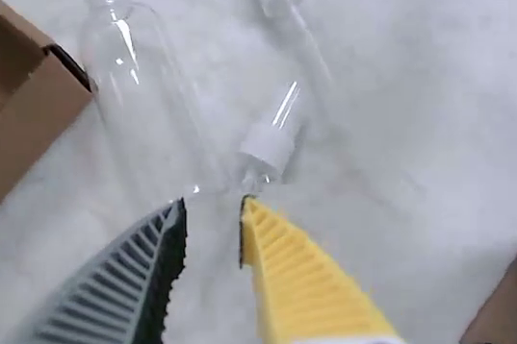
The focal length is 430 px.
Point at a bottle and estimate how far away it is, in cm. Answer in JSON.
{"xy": [165, 161], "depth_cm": 21.5}
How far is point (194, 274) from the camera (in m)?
0.199
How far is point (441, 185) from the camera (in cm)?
20.7
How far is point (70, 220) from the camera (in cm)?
20.9
